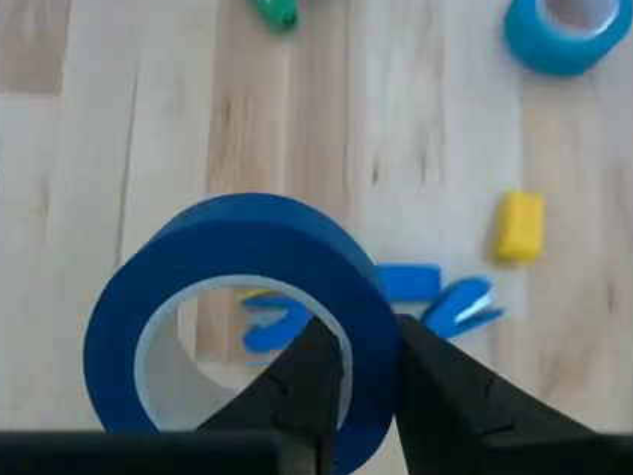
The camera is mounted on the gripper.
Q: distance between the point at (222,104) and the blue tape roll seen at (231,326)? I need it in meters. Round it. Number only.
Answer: 0.12
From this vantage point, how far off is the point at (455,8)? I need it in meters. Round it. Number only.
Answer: 0.29
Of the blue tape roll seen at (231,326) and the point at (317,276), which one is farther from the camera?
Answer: blue tape roll seen at (231,326)
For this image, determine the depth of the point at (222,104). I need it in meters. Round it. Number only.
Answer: 0.28
